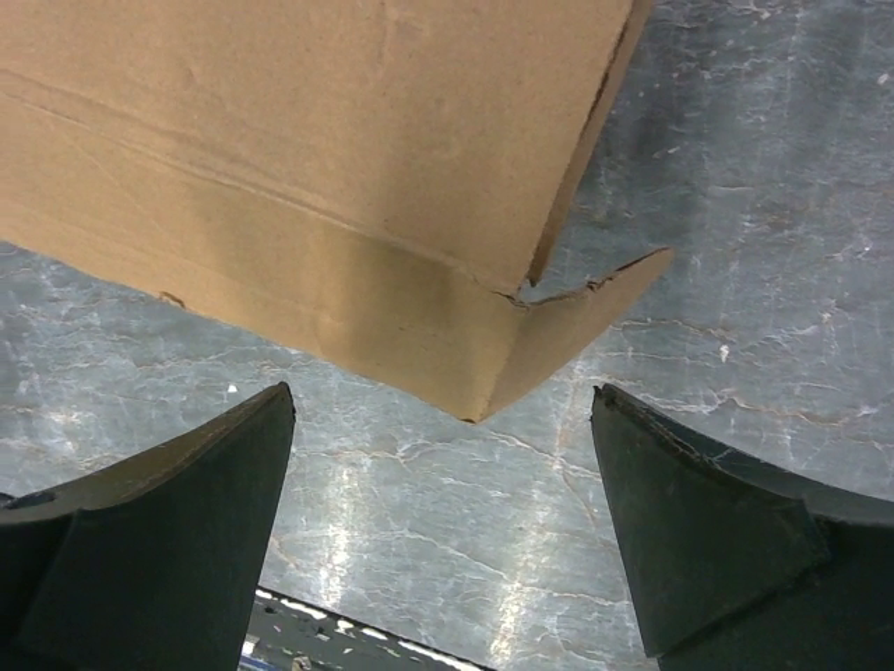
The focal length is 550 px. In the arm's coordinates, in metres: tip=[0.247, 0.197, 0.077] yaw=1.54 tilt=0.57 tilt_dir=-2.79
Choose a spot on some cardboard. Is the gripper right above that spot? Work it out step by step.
Cardboard: at (340, 178)
Where the gripper would land: (440, 398)
Offset right in the picture ≈ -0.016 m
Offset up in the picture ≈ 0.060 m
Picture right, in the arm's axes = (cos(yaw), sin(yaw)) = (cos(1.54), sin(1.54)) = (0.031, 1.000)
Picture up, in the arm's axes = (-sin(yaw), cos(yaw)) = (-1.000, 0.031)
Move = offset right · picture right + offset up · picture up = -0.016 · (0.031, 1.000) + 0.060 · (-1.000, 0.031) = (-0.060, -0.014) m
Goal = tip + move = (0.247, 0.197) + (-0.060, -0.014) = (0.187, 0.183) m
Distance to move = √((-0.060)² + (-0.014)²) = 0.062 m
Lined up (within 0.02 m)? 0.062 ≥ 0.02, so no
